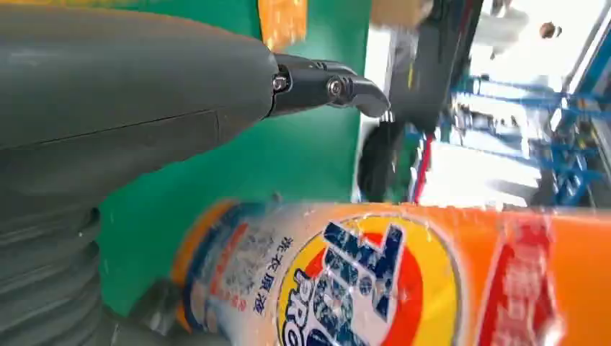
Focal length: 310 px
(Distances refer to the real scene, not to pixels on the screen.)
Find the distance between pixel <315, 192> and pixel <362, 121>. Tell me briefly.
Looks like 11.6 inches.
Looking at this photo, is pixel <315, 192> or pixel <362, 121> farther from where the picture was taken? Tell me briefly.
Looks like pixel <362, 121>.
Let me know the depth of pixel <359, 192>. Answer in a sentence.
I'd say 42.8 inches.
